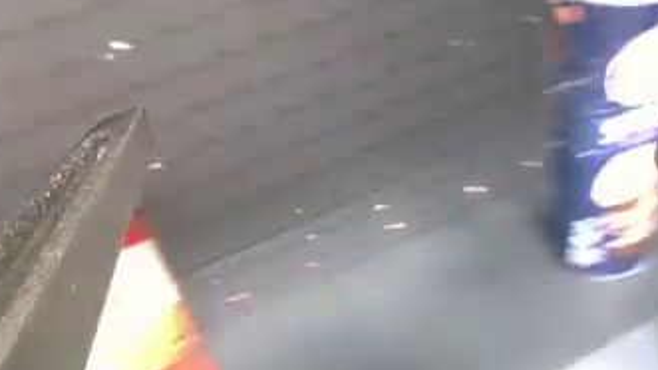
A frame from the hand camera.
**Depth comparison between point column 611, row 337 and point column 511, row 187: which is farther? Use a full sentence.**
Of point column 611, row 337 and point column 511, row 187, the more distant from the viewpoint is point column 511, row 187.

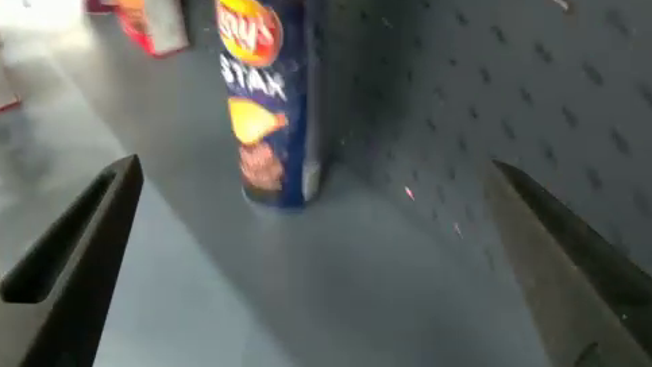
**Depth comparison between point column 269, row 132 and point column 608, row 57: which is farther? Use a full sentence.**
Of point column 269, row 132 and point column 608, row 57, the more distant from the viewpoint is point column 269, row 132.

